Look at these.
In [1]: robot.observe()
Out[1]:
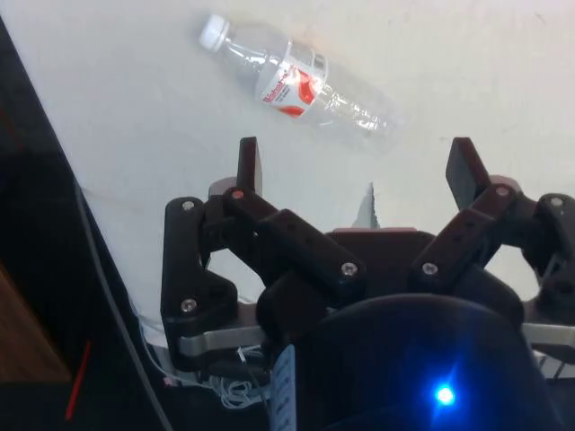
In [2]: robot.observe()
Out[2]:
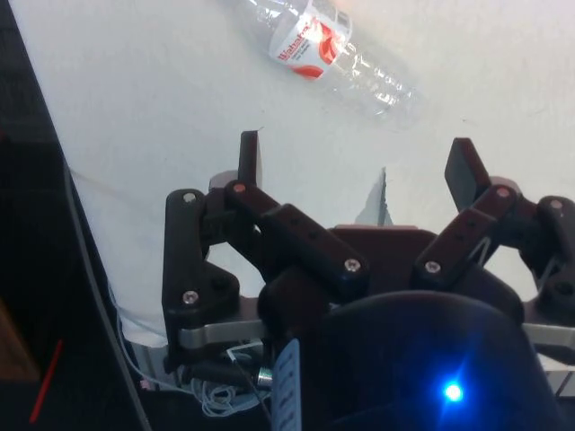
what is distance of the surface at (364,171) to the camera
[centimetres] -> 64.5 cm.
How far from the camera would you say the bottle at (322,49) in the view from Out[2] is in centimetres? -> 48.0 cm.
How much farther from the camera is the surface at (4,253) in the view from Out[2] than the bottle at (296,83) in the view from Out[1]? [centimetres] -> 81.2 cm.
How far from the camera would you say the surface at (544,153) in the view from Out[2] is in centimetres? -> 62.3 cm.
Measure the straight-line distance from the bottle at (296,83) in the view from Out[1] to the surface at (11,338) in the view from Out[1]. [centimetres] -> 80.8 cm.
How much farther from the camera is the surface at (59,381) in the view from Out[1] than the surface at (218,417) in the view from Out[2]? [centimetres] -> 16.7 cm.
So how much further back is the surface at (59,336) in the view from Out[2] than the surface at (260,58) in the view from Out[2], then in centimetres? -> 60.1 cm.
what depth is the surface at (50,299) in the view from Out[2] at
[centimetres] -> 122.5 cm.
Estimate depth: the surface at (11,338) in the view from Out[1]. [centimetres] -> 103.2 cm.
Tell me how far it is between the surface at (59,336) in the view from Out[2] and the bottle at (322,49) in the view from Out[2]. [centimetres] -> 92.8 cm.
